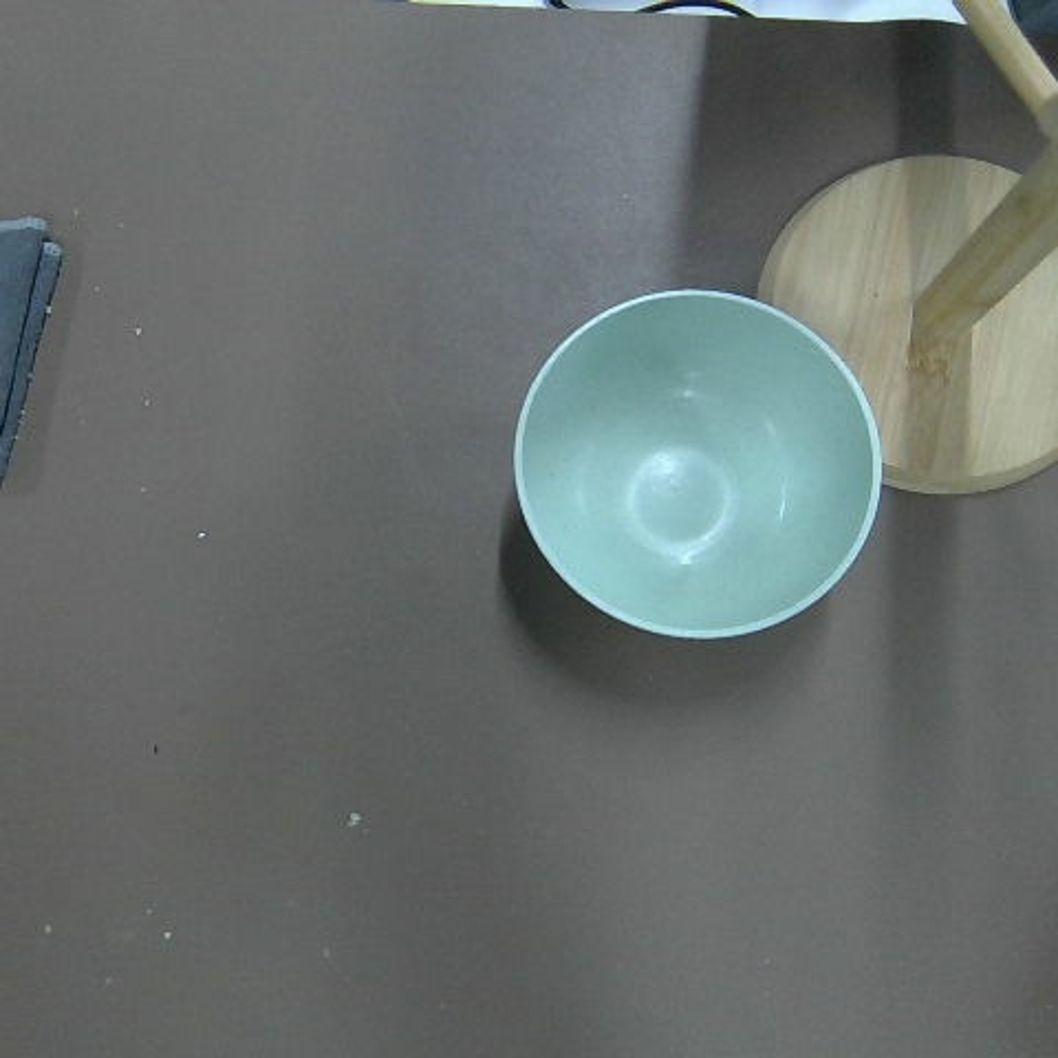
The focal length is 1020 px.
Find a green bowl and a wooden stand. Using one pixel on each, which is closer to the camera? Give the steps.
Green bowl: at (695, 457), depth: about 42.8 cm
Wooden stand: at (955, 281), depth: about 38.8 cm
Depths: 38.8 < 42.8
Answer: wooden stand
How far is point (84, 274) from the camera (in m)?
0.480
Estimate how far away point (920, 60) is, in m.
0.472
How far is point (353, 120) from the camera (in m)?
0.487
